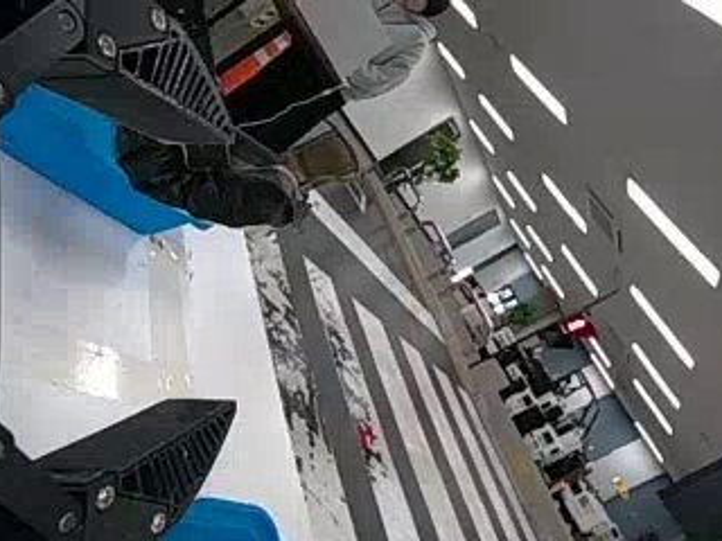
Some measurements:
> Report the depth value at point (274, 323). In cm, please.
258.3
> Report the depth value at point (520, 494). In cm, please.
600.5
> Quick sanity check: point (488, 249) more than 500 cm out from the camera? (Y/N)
Y
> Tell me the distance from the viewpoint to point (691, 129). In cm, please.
315.2
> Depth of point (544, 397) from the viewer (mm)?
9129
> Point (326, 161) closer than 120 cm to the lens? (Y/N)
N
